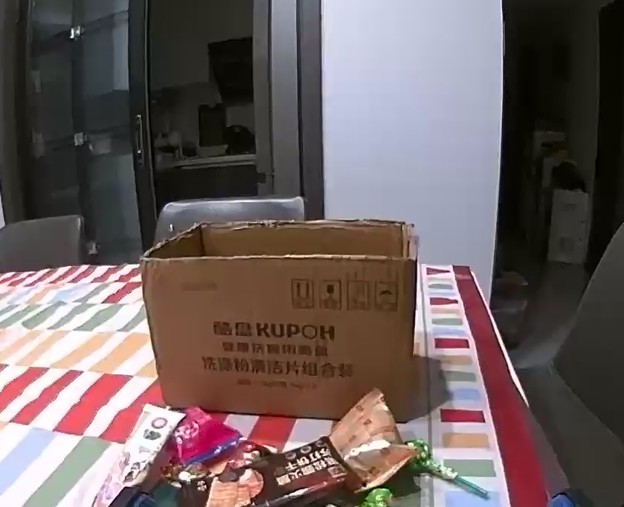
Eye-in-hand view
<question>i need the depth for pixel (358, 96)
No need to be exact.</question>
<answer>152 cm.</answer>
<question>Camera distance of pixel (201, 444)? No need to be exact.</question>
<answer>34 cm.</answer>
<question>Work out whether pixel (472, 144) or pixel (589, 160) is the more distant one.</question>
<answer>Pixel (589, 160).</answer>
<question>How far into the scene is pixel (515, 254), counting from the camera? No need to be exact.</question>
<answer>353 cm.</answer>
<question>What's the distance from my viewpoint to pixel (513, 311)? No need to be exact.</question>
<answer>198 cm.</answer>
